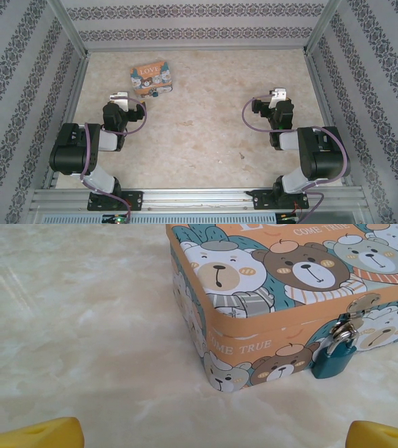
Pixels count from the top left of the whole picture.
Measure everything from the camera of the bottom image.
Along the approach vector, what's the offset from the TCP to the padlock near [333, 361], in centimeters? 8
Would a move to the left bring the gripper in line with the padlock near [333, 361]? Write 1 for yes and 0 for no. 0
